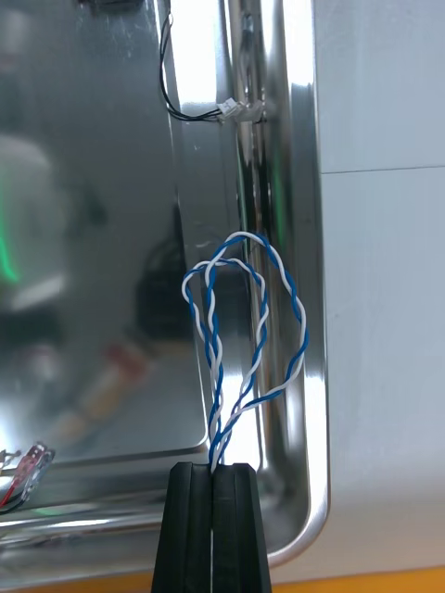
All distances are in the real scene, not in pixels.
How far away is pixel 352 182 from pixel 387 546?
0.716ft

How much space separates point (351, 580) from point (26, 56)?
13.24 inches

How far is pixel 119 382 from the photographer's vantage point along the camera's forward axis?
0.623ft

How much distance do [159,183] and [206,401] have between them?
0.371ft

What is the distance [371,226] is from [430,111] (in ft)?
0.190

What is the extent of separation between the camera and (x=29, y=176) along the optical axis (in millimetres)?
166

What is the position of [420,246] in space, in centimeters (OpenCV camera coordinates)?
(10.3, -2.5, 18.3)

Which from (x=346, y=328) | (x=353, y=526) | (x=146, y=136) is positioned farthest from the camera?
(x=353, y=526)

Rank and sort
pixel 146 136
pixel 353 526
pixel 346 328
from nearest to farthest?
1. pixel 146 136
2. pixel 346 328
3. pixel 353 526

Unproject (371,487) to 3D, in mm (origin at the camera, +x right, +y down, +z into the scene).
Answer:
(92, 113, 214)

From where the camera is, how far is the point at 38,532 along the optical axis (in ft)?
0.649

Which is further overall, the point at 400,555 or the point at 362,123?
the point at 400,555

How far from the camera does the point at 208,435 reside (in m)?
0.199

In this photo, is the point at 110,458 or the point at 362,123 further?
the point at 110,458

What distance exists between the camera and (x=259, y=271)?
0.178 meters

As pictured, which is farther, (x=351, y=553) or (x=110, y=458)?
(x=351, y=553)

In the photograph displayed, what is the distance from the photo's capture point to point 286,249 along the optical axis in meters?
0.155

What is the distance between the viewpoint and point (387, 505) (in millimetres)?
217

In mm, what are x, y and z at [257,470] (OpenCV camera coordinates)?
(24, 98, 205)

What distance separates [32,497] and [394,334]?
21.8 centimetres

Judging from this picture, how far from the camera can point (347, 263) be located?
18.3 centimetres

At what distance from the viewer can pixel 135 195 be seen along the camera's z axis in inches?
6.68
